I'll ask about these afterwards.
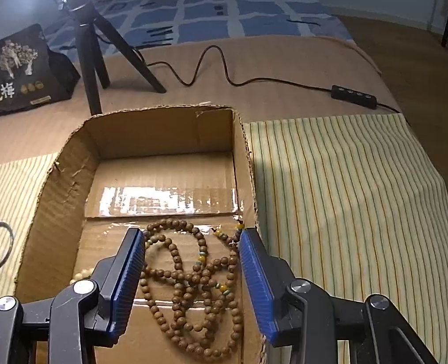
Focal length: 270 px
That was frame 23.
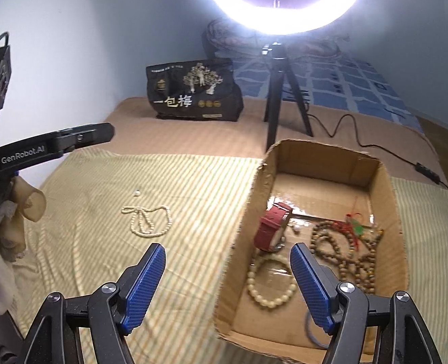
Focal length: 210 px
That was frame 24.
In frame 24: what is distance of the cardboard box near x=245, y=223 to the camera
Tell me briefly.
Roughly 0.208 metres.
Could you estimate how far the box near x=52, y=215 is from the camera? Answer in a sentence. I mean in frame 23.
It's roughly 0.207 metres from the lens.
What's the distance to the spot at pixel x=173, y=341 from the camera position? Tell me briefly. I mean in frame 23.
Maybe 0.177 metres.
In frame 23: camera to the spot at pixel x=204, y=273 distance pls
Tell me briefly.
Roughly 0.211 metres.
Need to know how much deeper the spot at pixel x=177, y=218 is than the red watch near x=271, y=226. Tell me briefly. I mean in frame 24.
0.093 metres, approximately.
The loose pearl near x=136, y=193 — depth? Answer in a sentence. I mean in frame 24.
The camera is 0.340 metres from the loose pearl near x=136, y=193.
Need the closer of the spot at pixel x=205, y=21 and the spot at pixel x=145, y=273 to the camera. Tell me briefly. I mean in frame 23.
Looks like the spot at pixel x=145, y=273.
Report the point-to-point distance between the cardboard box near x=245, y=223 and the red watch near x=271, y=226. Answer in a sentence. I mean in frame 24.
My estimate is 0.027 metres.
